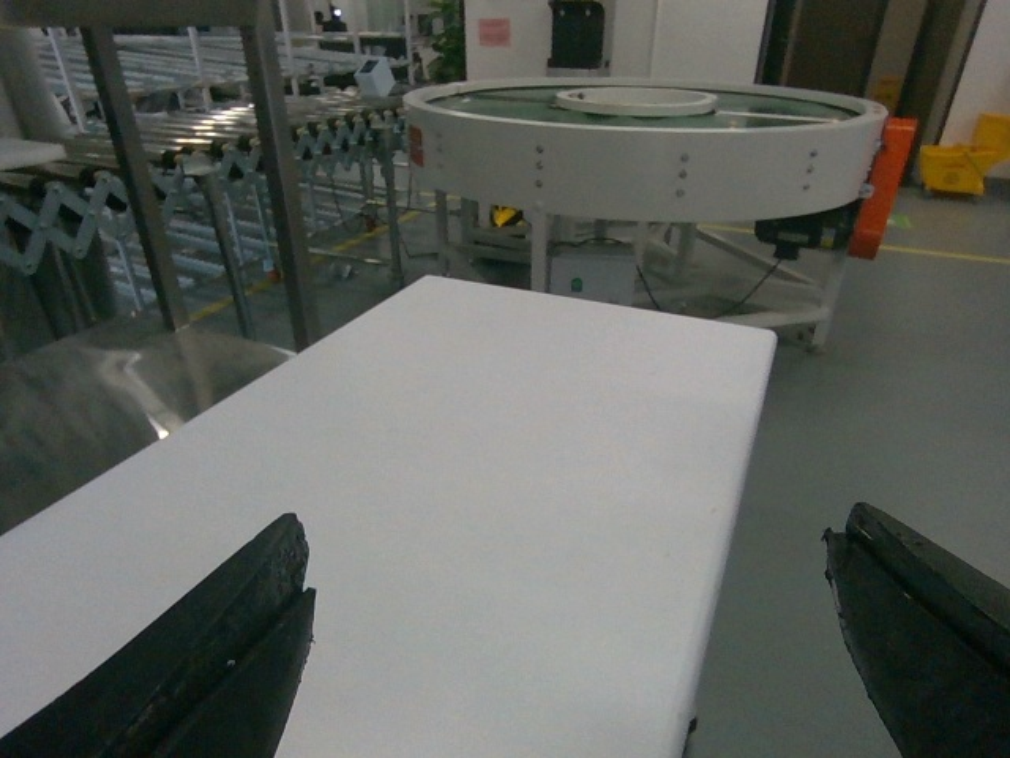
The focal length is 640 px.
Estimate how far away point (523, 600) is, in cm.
42.6
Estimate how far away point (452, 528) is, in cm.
49.1
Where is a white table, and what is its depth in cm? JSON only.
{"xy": [521, 442], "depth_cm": 58.9}
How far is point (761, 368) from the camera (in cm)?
68.5
